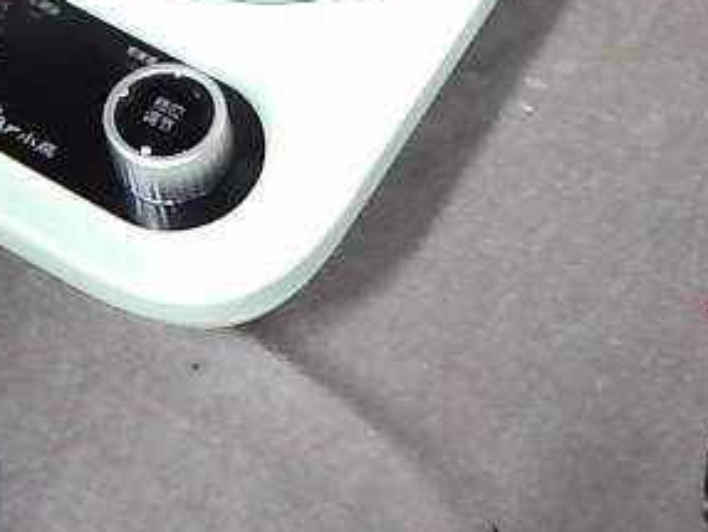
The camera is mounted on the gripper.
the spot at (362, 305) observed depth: 0.353 m.
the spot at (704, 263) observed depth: 0.364 m.
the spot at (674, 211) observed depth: 0.372 m.
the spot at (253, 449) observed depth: 0.333 m.
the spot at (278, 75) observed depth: 0.321 m.
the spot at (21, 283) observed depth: 0.350 m.
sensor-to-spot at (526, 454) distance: 0.336 m.
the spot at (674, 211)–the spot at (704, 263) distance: 0.020 m.
